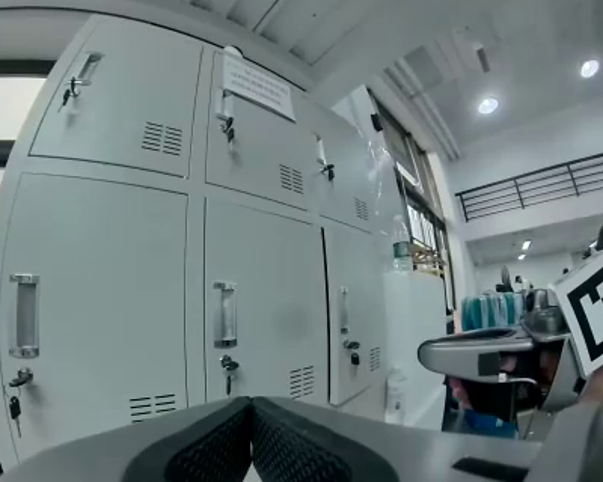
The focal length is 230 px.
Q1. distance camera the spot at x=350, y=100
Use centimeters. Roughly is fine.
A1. 219 centimeters

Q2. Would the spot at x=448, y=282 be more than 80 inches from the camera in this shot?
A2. yes

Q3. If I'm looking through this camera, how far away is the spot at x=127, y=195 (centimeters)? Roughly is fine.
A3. 27 centimeters

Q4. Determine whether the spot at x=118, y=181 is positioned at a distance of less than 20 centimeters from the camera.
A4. no

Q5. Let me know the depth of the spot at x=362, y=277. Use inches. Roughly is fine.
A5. 25 inches

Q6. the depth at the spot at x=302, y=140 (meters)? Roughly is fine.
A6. 0.60 meters

